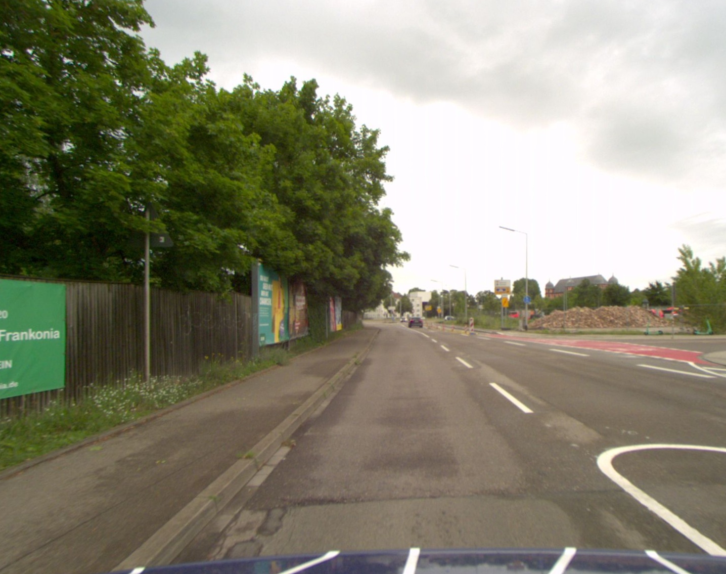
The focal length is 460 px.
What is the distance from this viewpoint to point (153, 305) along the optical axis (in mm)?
9323

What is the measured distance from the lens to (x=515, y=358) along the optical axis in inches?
704

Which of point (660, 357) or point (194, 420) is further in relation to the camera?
point (660, 357)

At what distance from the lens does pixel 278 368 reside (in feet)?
43.5

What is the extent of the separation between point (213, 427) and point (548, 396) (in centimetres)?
672

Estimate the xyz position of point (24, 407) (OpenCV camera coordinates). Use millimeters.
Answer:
(-4393, 1607, 6547)

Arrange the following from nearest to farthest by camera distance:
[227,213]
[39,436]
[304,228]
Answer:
[39,436], [227,213], [304,228]

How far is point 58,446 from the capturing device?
551 centimetres

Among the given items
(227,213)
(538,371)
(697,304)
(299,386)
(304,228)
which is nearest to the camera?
(227,213)

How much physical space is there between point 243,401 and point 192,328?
106 inches

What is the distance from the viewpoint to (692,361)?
16.0 m

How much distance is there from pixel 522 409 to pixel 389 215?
636 inches

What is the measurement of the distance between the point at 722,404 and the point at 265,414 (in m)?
8.61

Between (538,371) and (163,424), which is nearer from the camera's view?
(163,424)

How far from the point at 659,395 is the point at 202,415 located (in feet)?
30.1

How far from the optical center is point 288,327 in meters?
17.4

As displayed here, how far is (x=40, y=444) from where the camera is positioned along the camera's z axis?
5587mm

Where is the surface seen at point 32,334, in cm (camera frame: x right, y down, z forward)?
(-436, 66, 672)

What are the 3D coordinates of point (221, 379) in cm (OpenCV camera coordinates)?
(-292, 197, 1007)

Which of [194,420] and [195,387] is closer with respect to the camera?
[194,420]

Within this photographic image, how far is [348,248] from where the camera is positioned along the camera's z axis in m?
22.4

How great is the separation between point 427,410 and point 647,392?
5.37 metres

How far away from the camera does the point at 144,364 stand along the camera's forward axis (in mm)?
7817
